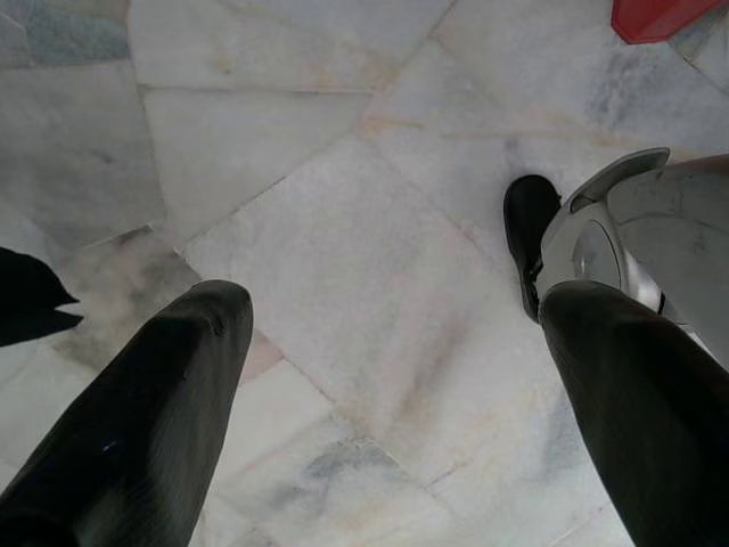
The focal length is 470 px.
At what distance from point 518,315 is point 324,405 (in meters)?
0.308

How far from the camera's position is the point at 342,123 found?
0.602 metres

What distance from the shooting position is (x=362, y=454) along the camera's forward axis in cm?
68.9

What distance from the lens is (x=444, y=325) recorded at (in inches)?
24.90

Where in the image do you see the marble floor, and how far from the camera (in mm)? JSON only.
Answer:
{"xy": [342, 205], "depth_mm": 624}

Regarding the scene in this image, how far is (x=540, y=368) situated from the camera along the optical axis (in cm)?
62.2

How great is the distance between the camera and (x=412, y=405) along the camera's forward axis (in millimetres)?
661

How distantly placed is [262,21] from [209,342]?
62.7 centimetres

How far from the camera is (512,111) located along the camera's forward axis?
570mm

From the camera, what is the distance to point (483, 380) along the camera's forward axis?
25.12 inches

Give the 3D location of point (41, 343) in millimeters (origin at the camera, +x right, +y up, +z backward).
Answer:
(-539, -120, -759)

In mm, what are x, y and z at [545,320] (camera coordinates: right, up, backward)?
(40, -11, -104)

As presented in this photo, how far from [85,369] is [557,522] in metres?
0.765

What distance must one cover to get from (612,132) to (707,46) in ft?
0.432

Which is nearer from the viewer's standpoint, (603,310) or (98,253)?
(603,310)

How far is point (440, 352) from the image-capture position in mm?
641

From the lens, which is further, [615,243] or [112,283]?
[112,283]

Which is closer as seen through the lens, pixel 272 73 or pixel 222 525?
pixel 272 73
